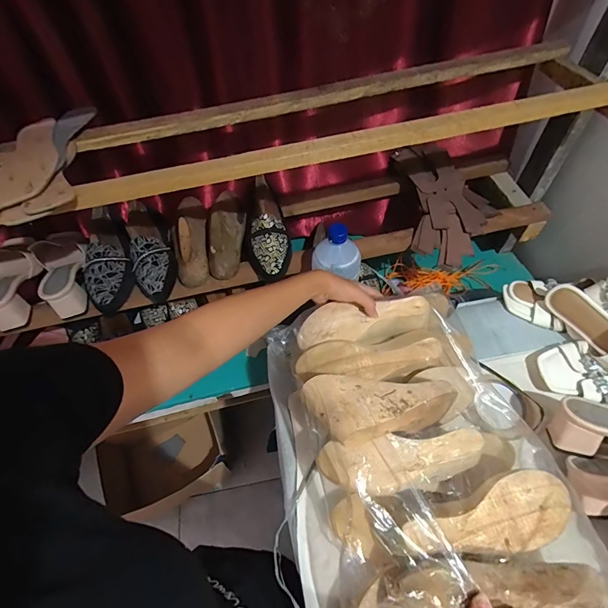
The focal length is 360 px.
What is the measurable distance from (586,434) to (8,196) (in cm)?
79.9

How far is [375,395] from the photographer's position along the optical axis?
450mm

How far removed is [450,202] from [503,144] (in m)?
0.280

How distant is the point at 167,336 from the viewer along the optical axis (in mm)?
356

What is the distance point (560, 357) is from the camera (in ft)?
1.949

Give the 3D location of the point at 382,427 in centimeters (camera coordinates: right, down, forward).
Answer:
(9.5, 15.0, 43.4)

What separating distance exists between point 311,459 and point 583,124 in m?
0.793

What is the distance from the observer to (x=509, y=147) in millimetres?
868

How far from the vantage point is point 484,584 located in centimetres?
35.0

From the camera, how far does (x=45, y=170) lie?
478 millimetres

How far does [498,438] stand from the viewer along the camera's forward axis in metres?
0.521

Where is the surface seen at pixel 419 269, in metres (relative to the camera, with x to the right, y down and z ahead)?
(0.292, -0.086, 0.904)

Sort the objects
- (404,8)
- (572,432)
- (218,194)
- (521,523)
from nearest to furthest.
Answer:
(521,523) → (572,432) → (404,8) → (218,194)

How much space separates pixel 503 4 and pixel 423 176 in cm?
30.8

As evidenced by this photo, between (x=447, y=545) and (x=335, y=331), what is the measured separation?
28.9 cm

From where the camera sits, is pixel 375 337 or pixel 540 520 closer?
pixel 540 520

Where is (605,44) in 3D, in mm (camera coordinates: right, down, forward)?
(489, -421, 581)

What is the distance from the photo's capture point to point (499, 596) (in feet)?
1.119

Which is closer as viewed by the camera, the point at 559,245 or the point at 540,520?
the point at 540,520

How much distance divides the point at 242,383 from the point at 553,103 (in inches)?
28.89

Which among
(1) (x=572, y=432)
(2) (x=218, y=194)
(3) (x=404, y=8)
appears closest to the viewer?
(1) (x=572, y=432)

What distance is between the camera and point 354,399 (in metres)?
0.439
